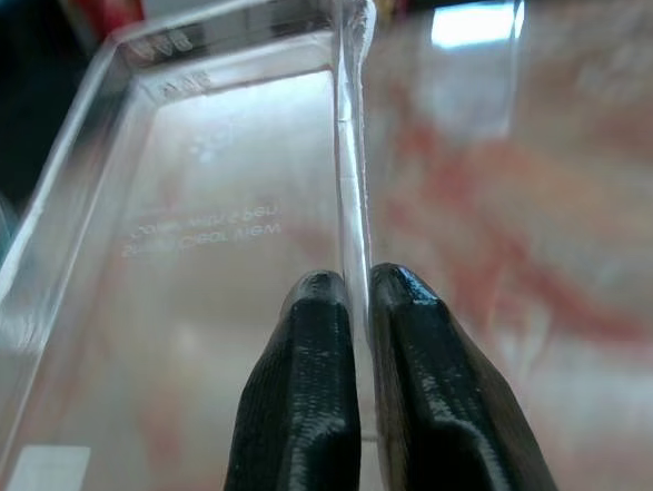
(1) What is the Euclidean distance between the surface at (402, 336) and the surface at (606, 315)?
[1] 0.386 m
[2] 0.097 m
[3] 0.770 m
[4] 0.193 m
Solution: [4] 0.193 m
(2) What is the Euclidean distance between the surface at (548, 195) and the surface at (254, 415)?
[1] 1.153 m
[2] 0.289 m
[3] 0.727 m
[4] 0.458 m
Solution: [2] 0.289 m
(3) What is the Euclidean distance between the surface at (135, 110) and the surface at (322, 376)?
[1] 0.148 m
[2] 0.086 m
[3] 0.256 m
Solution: [1] 0.148 m
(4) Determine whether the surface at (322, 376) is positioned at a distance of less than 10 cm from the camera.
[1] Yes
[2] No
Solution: [1] Yes
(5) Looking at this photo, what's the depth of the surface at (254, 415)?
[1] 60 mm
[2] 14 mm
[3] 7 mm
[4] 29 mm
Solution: [1] 60 mm
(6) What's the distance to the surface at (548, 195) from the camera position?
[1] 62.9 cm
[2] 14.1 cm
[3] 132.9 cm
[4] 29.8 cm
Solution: [4] 29.8 cm
